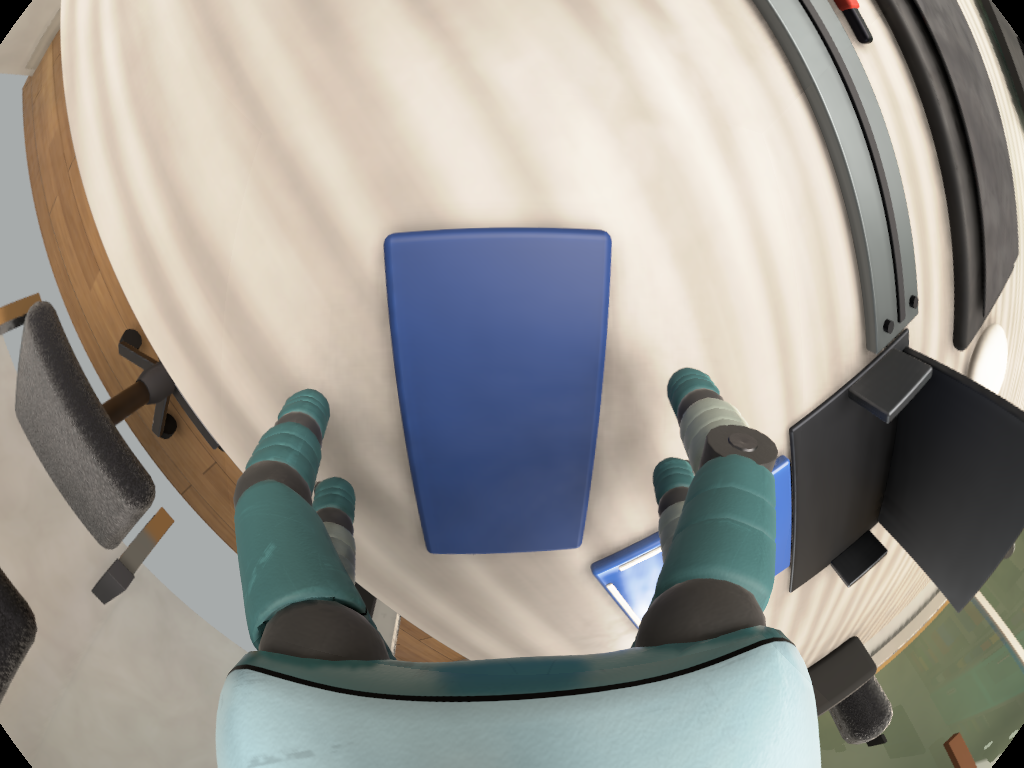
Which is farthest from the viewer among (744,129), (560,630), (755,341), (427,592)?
(560,630)

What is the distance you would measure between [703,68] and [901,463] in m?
0.309

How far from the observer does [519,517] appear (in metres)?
0.162

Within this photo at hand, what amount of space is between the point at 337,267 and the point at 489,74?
0.090 metres

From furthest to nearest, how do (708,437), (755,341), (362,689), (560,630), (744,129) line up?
1. (560,630)
2. (755,341)
3. (744,129)
4. (708,437)
5. (362,689)

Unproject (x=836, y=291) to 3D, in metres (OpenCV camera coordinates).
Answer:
(0.167, -0.048, 0.135)

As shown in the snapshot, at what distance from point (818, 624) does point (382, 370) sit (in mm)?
618

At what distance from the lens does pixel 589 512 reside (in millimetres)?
174

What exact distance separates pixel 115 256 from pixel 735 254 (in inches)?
11.87

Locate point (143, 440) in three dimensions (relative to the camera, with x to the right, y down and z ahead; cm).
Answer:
(-152.8, 23.4, 97.8)

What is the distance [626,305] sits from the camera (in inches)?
5.31

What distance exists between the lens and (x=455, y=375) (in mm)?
134

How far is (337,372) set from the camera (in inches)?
5.46

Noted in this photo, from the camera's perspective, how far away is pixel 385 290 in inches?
5.02

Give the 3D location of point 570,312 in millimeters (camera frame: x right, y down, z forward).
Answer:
(20, -25, 127)

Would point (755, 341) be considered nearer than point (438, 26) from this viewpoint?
No

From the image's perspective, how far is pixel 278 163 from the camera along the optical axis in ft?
0.341

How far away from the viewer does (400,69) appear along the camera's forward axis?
0.095 meters

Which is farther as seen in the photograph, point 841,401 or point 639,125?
point 841,401

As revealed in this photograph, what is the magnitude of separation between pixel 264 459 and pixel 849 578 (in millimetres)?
418

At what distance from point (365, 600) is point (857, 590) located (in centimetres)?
83.1

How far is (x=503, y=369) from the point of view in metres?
0.134
